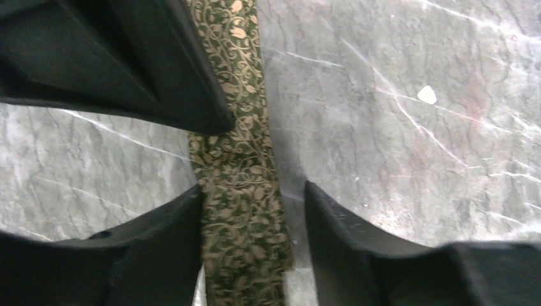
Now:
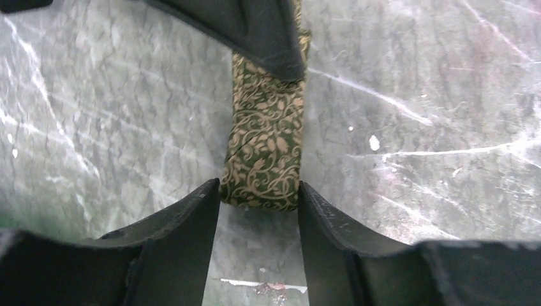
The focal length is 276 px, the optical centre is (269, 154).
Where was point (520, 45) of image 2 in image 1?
[455, 151]
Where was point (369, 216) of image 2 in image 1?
out of view
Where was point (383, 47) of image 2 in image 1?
[322, 157]
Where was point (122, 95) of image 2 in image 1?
[57, 215]
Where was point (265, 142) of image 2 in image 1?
moved
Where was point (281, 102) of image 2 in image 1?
moved
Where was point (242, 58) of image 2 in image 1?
moved
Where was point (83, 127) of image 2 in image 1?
hidden
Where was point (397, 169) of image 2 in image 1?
hidden
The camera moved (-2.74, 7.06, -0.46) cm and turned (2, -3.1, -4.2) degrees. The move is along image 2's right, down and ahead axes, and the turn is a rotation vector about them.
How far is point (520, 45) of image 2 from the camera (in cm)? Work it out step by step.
In image 1: (455, 151)
Lens distortion: small
Corrected for the turn = (455, 151) rotated by (-2, 3.1, 4.2) degrees = (477, 175)
Disparity in y = 175 - 45 = 130 px
Pixels from centre = 175 - 154 = 21 px
Depth = (focal length · move down - pixels from centre · move ahead) / disparity = (276 · 7.06 - 21 · (-0.46)) / 130 = (1948.56 - (-9.66)) / 130 = 1958.22 / 130 = 15.1 cm
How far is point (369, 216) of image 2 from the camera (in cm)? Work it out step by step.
In image 1: out of view, so can't triangulate
Depth ≈ 15.5 cm
